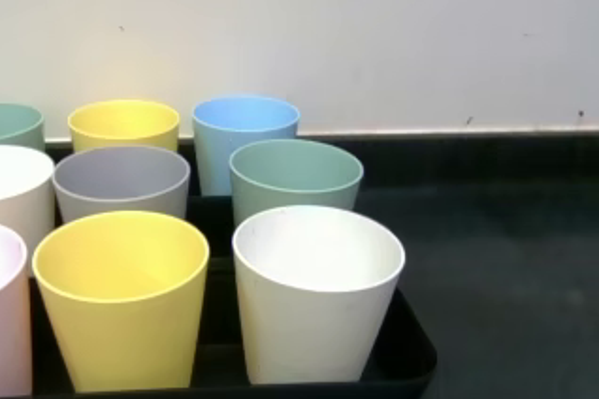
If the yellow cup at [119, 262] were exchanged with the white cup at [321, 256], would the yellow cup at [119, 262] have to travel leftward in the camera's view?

no

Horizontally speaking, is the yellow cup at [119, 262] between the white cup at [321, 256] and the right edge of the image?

no

